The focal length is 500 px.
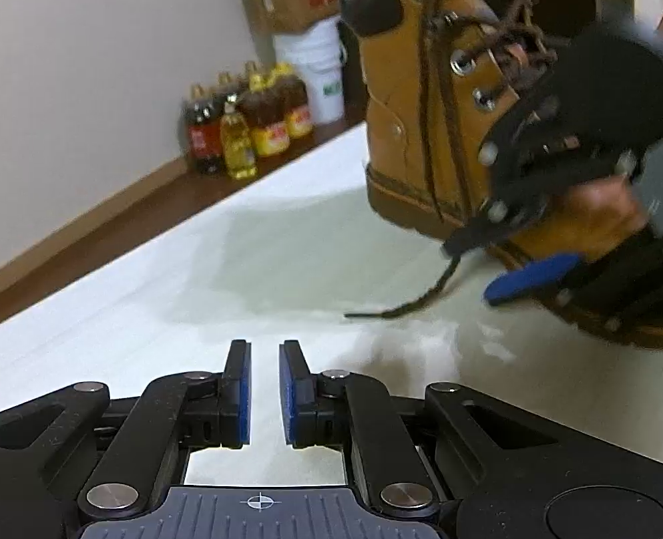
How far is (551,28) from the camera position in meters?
3.137

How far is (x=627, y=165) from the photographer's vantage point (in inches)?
11.29

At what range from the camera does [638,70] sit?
0.247 meters

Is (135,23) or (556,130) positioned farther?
(135,23)

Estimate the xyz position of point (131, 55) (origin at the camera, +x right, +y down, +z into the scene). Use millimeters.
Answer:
(-876, -959, 1961)

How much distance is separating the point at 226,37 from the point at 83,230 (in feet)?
4.065

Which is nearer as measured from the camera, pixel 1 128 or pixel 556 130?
pixel 556 130

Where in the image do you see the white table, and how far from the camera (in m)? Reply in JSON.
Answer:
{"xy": [125, 298], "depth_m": 0.539}

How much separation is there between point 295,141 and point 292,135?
0.119 ft

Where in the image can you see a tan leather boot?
(418, 104)

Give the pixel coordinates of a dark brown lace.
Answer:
(400, 310)

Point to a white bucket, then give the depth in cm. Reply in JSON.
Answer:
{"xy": [315, 64], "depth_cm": 264.3}

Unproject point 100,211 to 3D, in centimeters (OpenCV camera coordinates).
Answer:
(-105.6, -25.9, 211.3)

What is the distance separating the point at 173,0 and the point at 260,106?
2.284 ft

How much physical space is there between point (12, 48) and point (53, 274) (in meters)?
0.960

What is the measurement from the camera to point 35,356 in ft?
1.589

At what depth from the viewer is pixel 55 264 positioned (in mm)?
1927

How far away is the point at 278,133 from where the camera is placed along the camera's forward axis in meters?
2.536

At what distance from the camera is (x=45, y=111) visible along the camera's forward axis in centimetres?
171.4

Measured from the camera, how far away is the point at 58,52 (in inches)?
65.71

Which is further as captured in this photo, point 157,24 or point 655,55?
point 157,24
